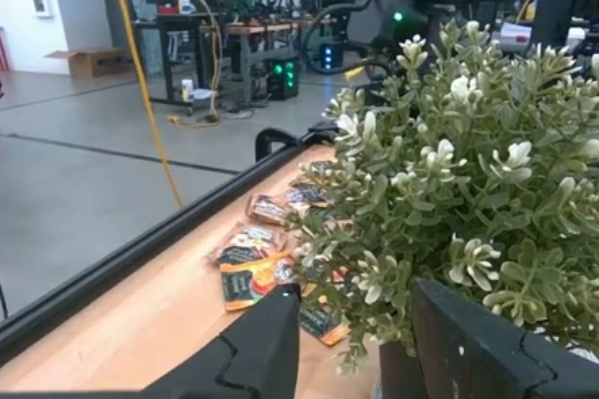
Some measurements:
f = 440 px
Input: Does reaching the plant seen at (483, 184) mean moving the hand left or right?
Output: Right.
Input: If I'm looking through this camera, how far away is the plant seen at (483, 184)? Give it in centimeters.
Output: 16.4 cm.
